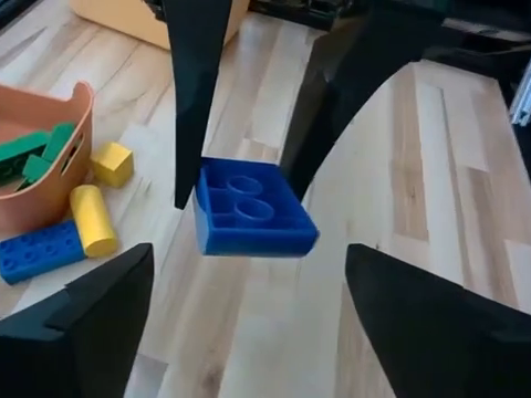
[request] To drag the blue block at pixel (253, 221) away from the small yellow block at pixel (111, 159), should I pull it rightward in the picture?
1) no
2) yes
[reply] 2
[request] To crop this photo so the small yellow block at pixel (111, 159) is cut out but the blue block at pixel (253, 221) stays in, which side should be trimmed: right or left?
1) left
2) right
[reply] 1
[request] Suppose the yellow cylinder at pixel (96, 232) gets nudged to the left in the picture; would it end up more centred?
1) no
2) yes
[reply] 1
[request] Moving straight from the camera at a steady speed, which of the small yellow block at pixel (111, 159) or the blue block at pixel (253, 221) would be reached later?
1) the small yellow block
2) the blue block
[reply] 1
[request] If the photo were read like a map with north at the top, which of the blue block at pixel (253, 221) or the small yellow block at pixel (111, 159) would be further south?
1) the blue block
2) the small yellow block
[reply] 1
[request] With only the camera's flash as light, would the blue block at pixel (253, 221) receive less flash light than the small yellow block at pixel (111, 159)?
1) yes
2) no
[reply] 2
